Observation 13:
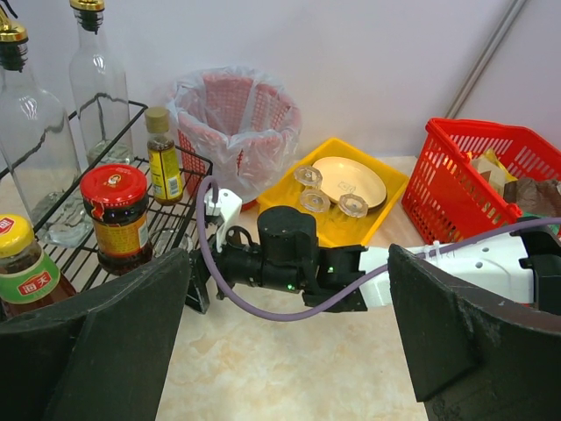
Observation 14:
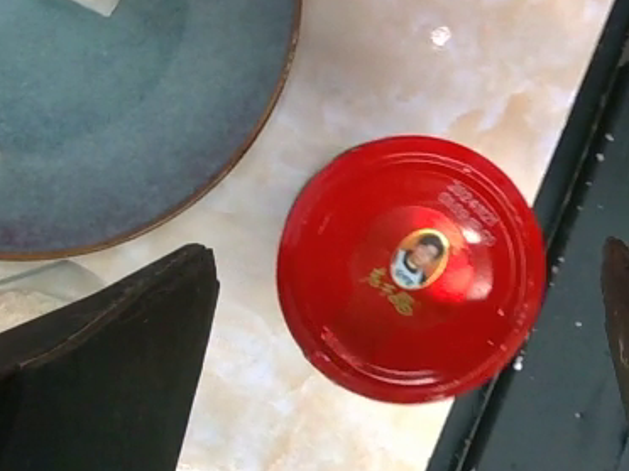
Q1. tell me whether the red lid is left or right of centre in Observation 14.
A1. right

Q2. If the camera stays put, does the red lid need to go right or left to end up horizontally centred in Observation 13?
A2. right

